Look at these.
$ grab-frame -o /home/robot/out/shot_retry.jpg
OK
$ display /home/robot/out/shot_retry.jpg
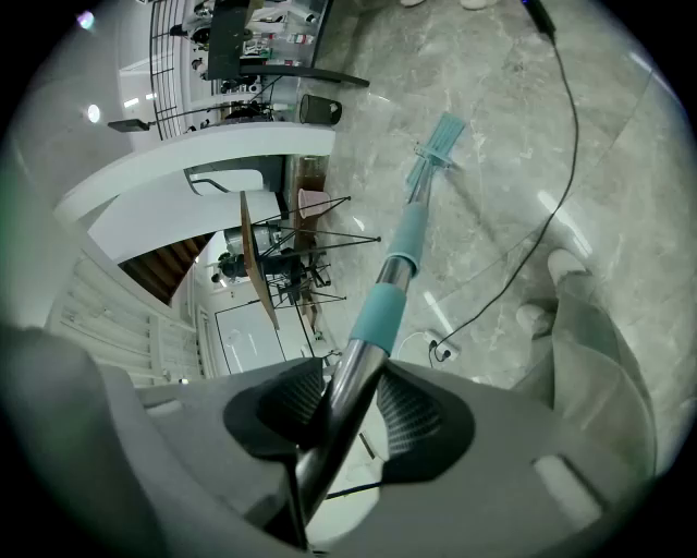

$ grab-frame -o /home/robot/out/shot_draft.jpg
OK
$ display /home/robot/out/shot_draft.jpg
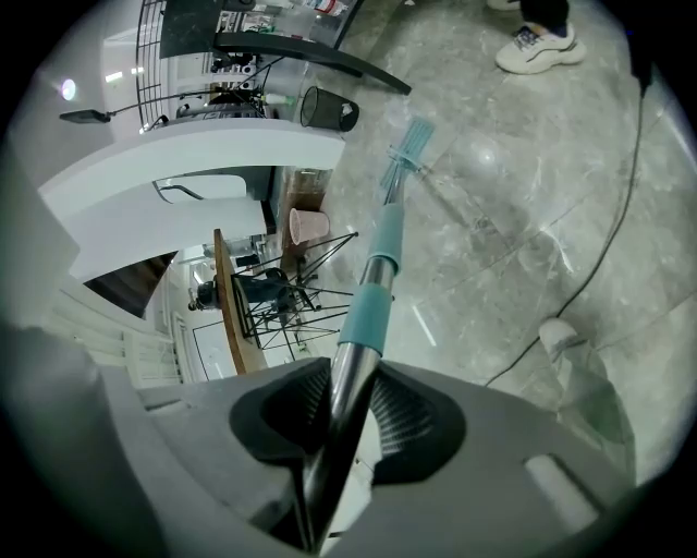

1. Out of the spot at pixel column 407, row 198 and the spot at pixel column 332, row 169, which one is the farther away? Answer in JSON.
{"result": "spot at pixel column 332, row 169"}
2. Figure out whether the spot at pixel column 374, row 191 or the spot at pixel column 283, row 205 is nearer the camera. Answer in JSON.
{"result": "spot at pixel column 374, row 191"}
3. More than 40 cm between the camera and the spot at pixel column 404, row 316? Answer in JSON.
{"result": true}
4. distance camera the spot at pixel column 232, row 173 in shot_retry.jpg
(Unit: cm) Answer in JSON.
{"result_cm": 131.4}
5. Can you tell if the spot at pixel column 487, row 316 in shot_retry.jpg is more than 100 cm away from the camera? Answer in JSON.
{"result": false}
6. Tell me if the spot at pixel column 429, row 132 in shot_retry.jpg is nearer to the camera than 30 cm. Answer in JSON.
{"result": false}
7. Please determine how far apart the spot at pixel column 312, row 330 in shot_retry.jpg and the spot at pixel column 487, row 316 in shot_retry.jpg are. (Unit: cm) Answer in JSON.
{"result_cm": 339.4}
